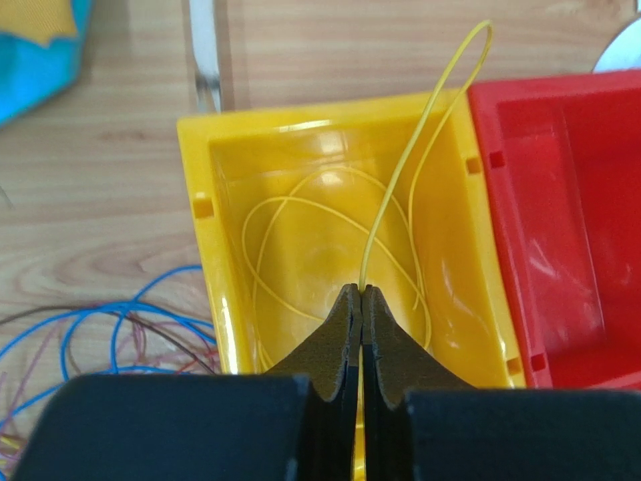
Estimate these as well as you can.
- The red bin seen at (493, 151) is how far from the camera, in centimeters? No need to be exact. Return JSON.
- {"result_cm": 18}
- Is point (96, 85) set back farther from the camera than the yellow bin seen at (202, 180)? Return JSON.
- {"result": true}
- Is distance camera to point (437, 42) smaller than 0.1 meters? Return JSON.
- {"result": false}
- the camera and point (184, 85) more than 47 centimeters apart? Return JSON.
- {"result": false}
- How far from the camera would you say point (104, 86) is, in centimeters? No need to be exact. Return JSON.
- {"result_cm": 24}
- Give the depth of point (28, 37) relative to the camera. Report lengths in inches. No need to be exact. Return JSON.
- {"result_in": 7}
